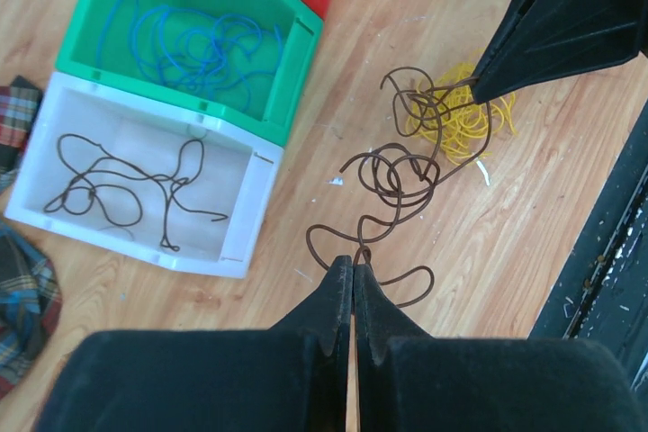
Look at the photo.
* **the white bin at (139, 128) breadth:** 4.7 in.
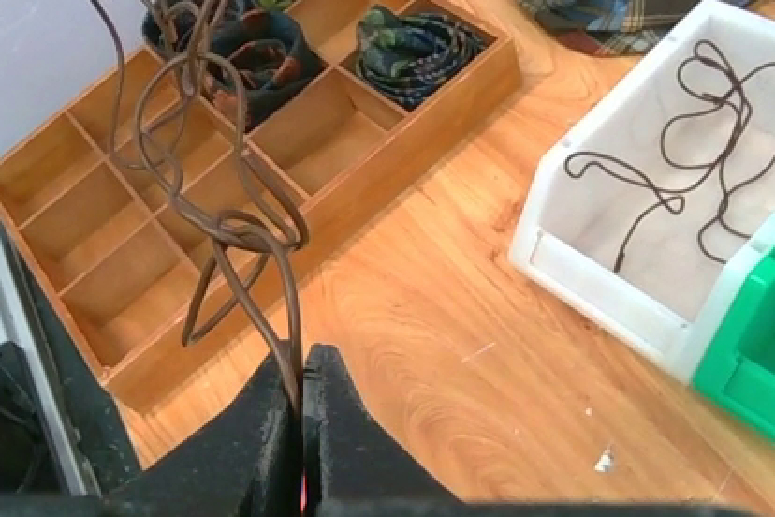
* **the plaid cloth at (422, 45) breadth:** 2.9 in.
